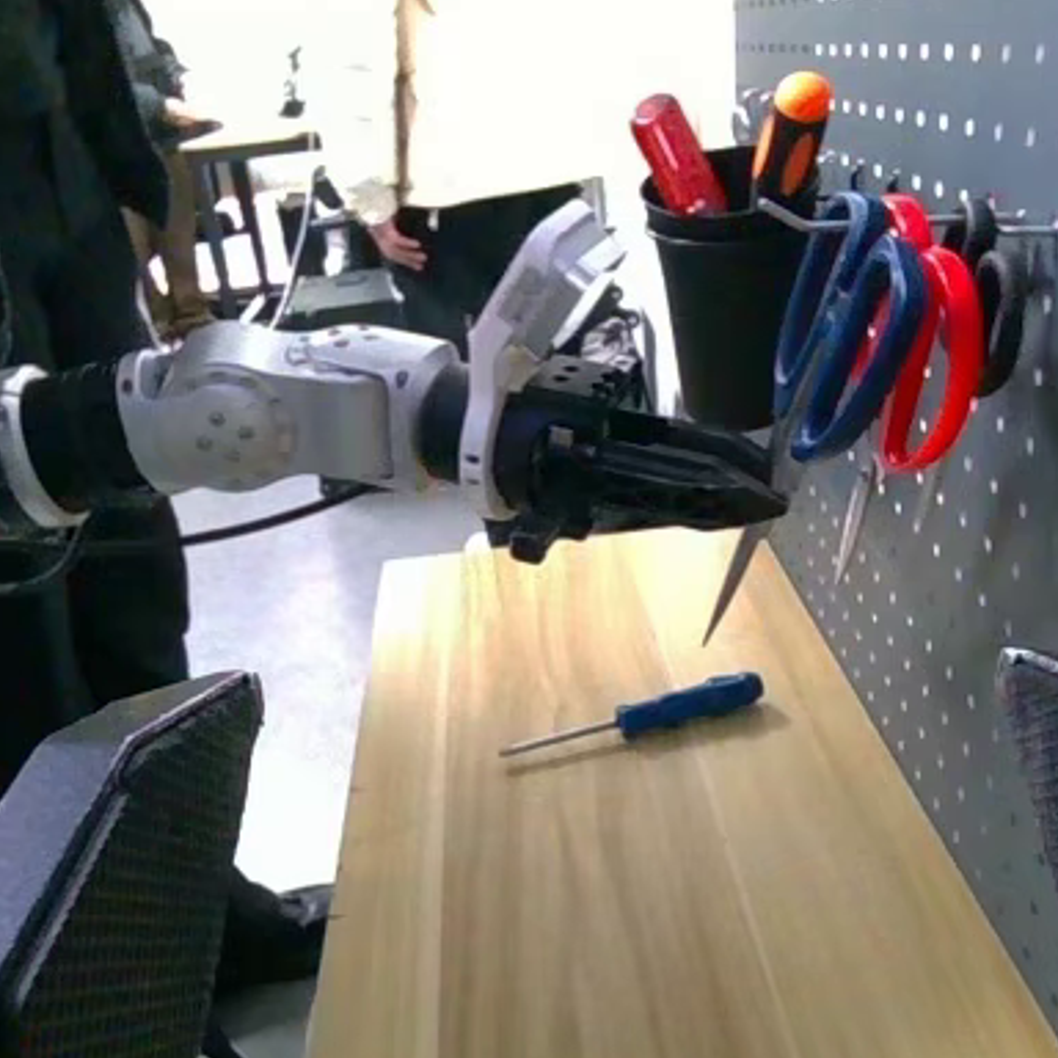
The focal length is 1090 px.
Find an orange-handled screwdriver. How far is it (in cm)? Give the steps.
Position in the image: (789, 139)
Edge pixels: (774, 199), (809, 72)
Span in pixels = √((809 - 774)² + (199 - 72)²) = 132 px
Actual span ≈ 5.2 cm
Distance = focal length · actual span / span in pixels = 1090 · 5.2 / 132 = 42.9 cm
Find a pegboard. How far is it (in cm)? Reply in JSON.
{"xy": [949, 64], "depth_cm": 38.2}
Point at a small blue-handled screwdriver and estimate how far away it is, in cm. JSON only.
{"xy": [723, 695], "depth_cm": 62.0}
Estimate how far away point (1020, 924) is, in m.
0.435
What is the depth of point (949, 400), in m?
0.330
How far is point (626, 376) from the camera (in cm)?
41.9
